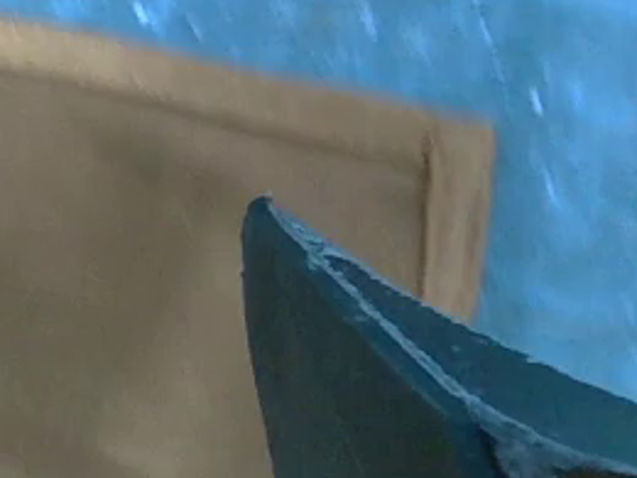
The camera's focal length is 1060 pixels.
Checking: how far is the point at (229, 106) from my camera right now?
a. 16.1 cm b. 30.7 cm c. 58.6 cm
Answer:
a
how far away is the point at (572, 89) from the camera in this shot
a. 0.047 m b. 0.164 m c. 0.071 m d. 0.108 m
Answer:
b
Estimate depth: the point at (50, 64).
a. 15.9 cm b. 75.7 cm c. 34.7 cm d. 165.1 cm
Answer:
a
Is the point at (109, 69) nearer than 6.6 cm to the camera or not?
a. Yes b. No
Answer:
b
